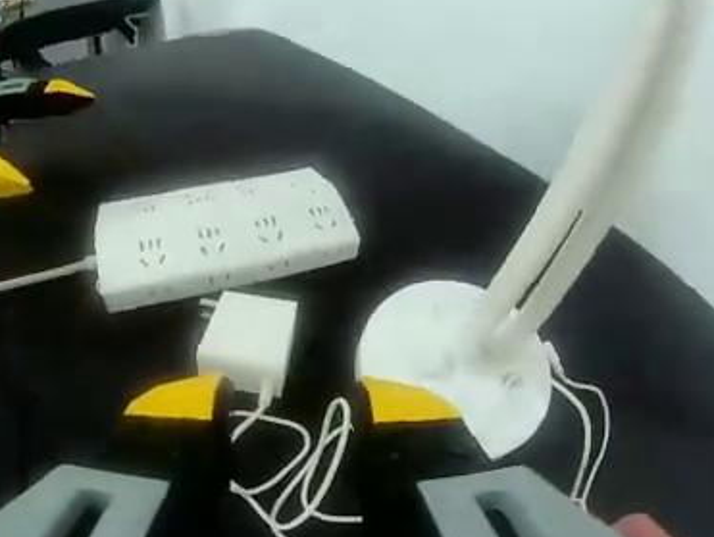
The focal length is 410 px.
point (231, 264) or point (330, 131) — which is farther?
point (330, 131)

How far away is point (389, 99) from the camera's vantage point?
22.62 inches

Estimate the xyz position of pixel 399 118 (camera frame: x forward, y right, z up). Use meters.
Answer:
(0.530, 0.062, 0.203)

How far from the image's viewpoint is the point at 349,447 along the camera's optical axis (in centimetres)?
22.7

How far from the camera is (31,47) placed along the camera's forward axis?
85.2 cm

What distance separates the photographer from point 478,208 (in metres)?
0.414

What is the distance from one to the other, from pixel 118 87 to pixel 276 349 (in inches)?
19.57

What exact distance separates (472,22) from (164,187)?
44.0cm

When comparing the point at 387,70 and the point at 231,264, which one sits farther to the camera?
the point at 387,70

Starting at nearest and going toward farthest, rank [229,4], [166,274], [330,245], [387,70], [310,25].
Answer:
[166,274]
[330,245]
[387,70]
[310,25]
[229,4]

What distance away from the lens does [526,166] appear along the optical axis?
50.9 centimetres

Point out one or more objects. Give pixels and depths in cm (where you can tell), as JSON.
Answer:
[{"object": "power strip", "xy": [226, 241], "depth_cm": 28.4}, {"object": "desk lamp", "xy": [561, 249], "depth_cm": 20.1}, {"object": "black table", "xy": [445, 191], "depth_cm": 42.6}, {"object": "loose white cord", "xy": [301, 480]}]

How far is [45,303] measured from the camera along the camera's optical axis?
0.236 metres

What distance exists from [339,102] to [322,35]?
0.234 metres

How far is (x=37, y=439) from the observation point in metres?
0.174

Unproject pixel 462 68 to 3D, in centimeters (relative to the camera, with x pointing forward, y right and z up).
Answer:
(50.6, 15.7, 27.0)

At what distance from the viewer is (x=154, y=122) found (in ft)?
1.397
